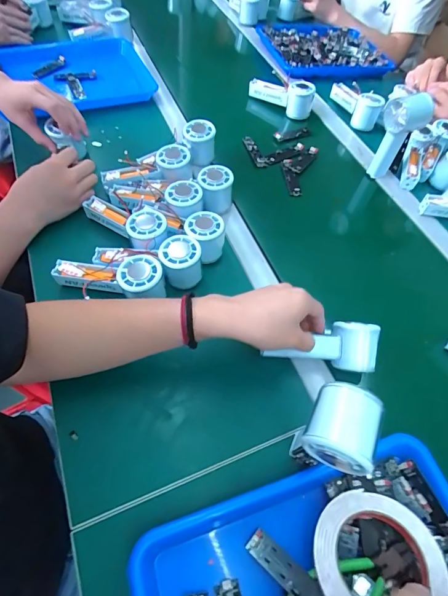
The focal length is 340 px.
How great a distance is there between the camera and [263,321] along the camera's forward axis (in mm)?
354

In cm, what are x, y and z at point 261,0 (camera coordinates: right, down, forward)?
(11.1, -88.6, 101.9)

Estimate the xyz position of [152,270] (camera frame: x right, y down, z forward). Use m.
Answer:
(-0.093, -0.036, 0.446)

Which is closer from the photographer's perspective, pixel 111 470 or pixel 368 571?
pixel 368 571

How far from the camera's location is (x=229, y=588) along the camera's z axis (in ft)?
1.059

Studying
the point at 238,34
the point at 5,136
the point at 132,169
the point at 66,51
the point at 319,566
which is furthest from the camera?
the point at 238,34

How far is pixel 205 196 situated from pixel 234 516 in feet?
1.435

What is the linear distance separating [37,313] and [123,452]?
0.595 ft

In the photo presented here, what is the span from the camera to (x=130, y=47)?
33.17 inches

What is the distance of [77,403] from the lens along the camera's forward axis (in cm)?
40.1

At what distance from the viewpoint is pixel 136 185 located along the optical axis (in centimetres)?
55.7

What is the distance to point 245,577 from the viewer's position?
0.328 m

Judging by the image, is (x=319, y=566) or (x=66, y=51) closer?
(x=319, y=566)

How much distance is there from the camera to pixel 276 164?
69.5cm

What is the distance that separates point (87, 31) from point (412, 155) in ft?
2.740

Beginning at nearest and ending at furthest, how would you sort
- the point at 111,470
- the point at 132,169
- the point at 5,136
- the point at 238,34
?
the point at 111,470 → the point at 132,169 → the point at 5,136 → the point at 238,34

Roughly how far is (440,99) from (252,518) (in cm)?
87.7

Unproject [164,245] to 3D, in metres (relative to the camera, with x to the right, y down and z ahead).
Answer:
(-0.082, -0.072, 0.472)

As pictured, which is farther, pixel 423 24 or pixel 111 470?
pixel 423 24

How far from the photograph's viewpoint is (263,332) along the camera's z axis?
13.92 inches

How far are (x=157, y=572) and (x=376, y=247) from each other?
73.3 centimetres

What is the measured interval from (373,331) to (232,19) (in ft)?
3.796

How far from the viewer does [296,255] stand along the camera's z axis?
968mm
